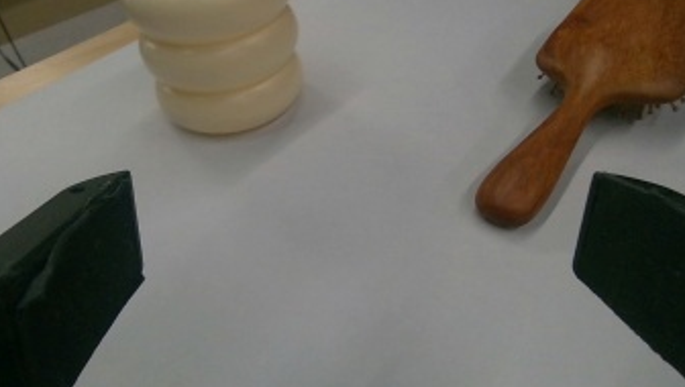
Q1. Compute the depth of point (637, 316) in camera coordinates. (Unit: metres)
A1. 0.084m.

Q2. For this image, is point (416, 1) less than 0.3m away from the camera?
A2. No.

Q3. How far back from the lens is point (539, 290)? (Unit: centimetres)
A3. 20.4cm.

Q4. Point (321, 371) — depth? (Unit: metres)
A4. 0.180m.

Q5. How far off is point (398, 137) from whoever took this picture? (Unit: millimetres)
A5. 283mm.

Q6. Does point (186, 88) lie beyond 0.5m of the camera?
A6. No.

